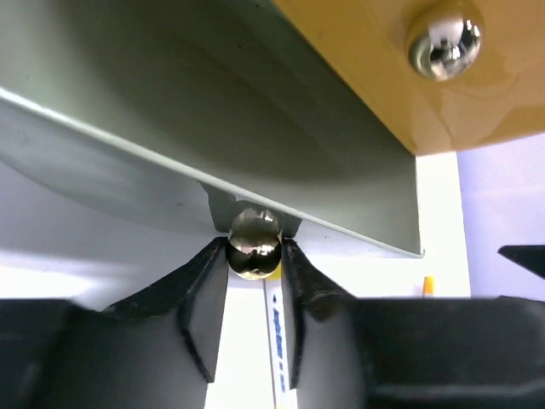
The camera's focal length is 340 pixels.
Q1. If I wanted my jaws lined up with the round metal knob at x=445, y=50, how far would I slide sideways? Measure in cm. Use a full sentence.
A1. The off-center distance of the round metal knob at x=445, y=50 from the gripper centerline is 6.0 centimetres right.

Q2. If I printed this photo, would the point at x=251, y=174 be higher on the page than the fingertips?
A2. Yes.

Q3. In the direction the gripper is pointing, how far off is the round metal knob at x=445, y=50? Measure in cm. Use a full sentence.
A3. Moving straight along its axis, the tool tip reaches the level of the round metal knob at x=445, y=50 after 2.0 centimetres.

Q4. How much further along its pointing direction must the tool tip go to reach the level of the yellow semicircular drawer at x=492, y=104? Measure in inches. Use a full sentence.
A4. Along the tool axis, the yellow semicircular drawer at x=492, y=104 sits beyond the tool tip by 1.9 inches.

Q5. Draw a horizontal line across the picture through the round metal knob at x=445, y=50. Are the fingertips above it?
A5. No.

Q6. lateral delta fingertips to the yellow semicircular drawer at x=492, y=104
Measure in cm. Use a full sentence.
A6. Measured sideways from the fingers, the position of the yellow semicircular drawer at x=492, y=104 is 10.7 centimetres right.

